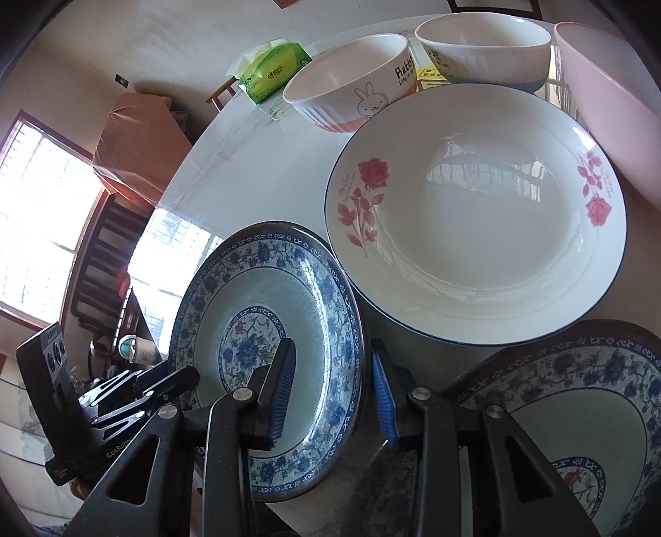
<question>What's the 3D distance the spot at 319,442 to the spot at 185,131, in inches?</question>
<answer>Approx. 103.3 inches.</answer>
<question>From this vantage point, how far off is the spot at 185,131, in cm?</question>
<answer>Approx. 181.4 centimetres.</answer>
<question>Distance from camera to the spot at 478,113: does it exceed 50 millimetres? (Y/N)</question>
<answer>Y.</answer>
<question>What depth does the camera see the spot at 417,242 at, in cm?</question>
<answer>Approx. 12.9 centimetres.</answer>
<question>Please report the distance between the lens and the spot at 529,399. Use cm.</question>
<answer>Approx. 7.2 centimetres.</answer>
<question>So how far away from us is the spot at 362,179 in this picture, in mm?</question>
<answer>Approx. 137 millimetres.</answer>
